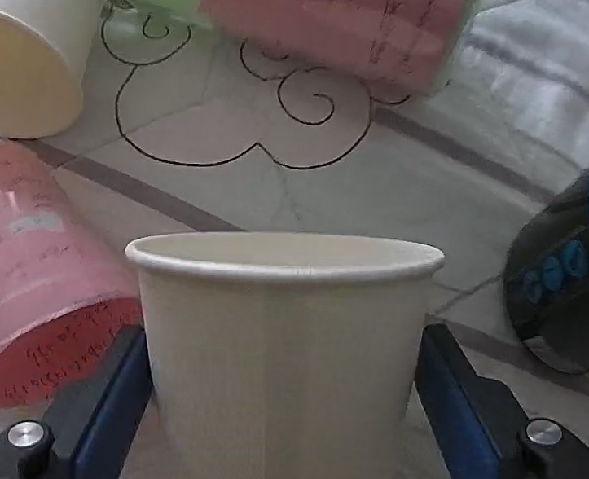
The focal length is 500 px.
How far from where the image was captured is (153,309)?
3.75 inches

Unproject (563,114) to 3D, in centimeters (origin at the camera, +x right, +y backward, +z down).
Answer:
(11.8, -19.3, -5.3)

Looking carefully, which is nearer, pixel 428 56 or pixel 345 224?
pixel 428 56

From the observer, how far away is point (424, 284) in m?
0.094

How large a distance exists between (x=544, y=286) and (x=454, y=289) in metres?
0.035

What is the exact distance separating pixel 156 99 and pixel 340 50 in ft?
0.237

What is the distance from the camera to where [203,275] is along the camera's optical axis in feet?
0.277

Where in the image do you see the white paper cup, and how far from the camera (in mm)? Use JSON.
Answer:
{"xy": [284, 402], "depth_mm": 88}

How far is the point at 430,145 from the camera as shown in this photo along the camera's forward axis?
0.184 metres

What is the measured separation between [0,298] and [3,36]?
79 millimetres

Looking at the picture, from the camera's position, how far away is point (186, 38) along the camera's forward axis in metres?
0.189

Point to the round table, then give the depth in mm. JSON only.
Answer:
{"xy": [455, 125], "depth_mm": 187}

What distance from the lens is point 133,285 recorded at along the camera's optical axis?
0.125m

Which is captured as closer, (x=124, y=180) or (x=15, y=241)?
(x=15, y=241)

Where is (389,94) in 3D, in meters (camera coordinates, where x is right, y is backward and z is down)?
(0.038, -0.188, -0.056)

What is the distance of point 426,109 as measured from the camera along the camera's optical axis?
188mm

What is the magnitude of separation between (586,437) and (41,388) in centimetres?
19.2

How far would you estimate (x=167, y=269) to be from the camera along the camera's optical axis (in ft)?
0.290

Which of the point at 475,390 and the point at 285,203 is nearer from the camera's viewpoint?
the point at 475,390
